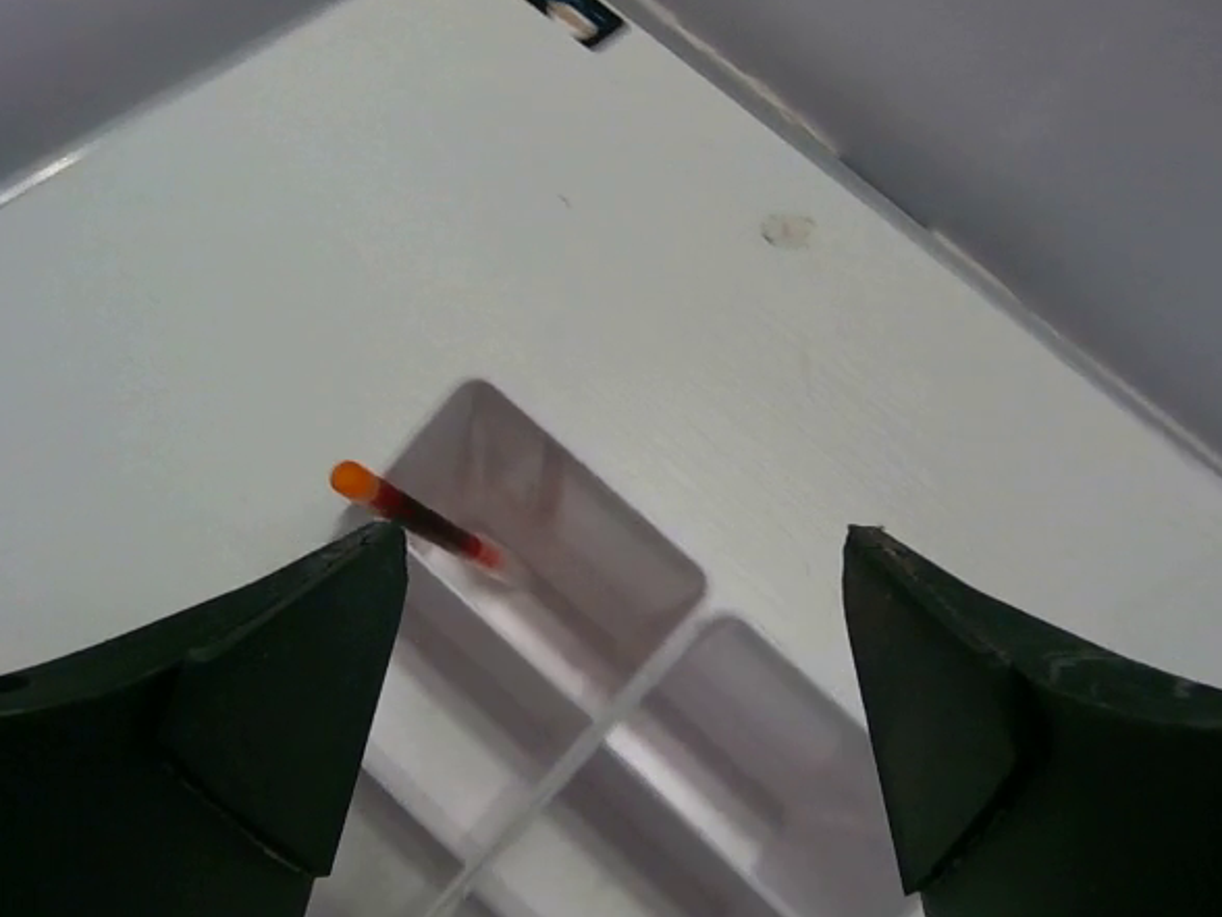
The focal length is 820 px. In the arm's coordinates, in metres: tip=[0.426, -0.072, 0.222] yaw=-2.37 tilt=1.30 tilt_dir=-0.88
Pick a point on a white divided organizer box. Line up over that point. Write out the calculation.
White divided organizer box: pixel (680, 828)
Where the gripper would land: (509, 680)
Offset right in the picture ≈ 0.070 m
Offset up in the picture ≈ -0.054 m
Picture right, in the arm's axes = (cos(yaw), sin(yaw)) = (cos(-2.37), sin(-2.37)) = (-0.717, -0.697)
Picture up, in the arm's axes = (-sin(yaw), cos(yaw)) = (0.697, -0.717)
Move = offset right · picture right + offset up · picture up = 0.070 · (-0.717, -0.697) + (-0.054) · (0.697, -0.717) = (-0.088, -0.010) m
Goal = tip + move = (0.426, -0.072) + (-0.088, -0.010) = (0.338, -0.082) m
Distance to move = √((-0.088)² + (-0.010)²) = 0.089 m
Lined up before moving (within 0.02 m)? 0.089 ≥ 0.02, so no
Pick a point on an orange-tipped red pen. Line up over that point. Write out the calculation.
Orange-tipped red pen: pixel (431, 525)
Where the gripper would land: (509, 680)
Offset right in the picture ≈ -0.035 m
Offset up in the picture ≈ 0.036 m
Picture right, in the arm's axes = (cos(yaw), sin(yaw)) = (cos(-2.37), sin(-2.37)) = (-0.717, -0.697)
Picture up, in the arm's axes = (-sin(yaw), cos(yaw)) = (0.697, -0.717)
Move = offset right · picture right + offset up · picture up = -0.035 · (-0.717, -0.697) + 0.036 · (0.697, -0.717) = (0.050, -0.001) m
Goal = tip + move = (0.426, -0.072) + (0.050, -0.001) = (0.476, -0.073) m
Distance to move = √(0.050² + (-0.001)²) = 0.050 m
Lined up before moving (within 0.02 m)? 0.050 ≥ 0.02, so no
